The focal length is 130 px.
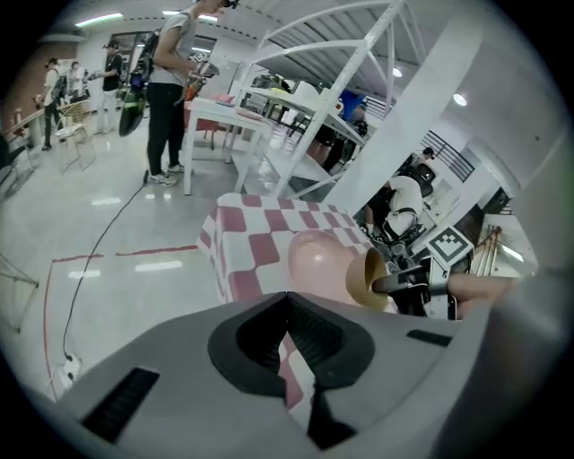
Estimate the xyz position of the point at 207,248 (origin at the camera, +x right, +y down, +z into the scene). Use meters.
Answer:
(-0.283, 0.080, 0.459)

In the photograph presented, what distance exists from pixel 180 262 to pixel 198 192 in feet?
2.38

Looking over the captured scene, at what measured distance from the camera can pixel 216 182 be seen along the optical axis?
1360 millimetres

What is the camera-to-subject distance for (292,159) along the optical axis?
0.71 meters

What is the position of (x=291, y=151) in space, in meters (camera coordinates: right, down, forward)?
(0.064, -0.715, 1.170)

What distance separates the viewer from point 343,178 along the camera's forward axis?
0.93 meters

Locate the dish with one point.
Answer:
(367, 278)

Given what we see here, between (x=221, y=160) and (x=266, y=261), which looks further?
(x=221, y=160)

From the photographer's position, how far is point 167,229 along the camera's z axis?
808mm

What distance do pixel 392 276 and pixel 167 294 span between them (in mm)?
988

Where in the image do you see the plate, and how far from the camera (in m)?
(319, 260), 0.363 m

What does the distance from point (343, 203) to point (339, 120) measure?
1.869 feet

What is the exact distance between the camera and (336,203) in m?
1.01

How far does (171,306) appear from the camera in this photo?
0.56m

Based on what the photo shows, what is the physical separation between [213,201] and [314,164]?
100.6 cm

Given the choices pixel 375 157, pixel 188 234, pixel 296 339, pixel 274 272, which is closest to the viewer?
pixel 296 339

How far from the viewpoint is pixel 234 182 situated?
1.49 metres

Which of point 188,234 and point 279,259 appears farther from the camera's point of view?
point 188,234

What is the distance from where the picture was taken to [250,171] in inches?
59.40
